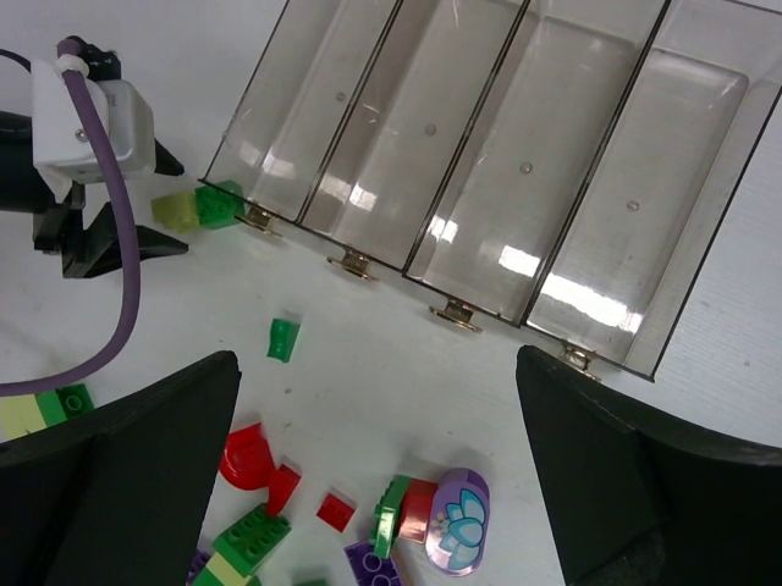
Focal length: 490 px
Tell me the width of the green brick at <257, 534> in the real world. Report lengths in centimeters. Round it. 3
